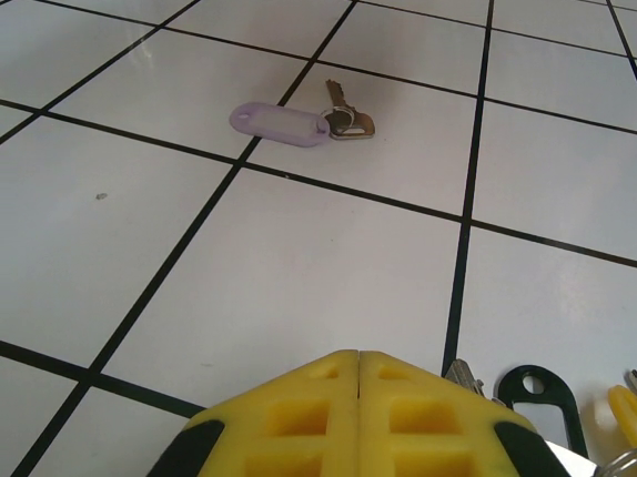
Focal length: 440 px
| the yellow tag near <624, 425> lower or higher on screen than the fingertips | lower |
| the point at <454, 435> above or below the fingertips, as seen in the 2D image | below |
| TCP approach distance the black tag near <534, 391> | 2.7 cm |
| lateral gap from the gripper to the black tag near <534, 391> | 5.4 cm right |
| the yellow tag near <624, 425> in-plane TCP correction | 7.6 cm right / 3.7 cm down |
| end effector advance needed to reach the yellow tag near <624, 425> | 1.6 cm |
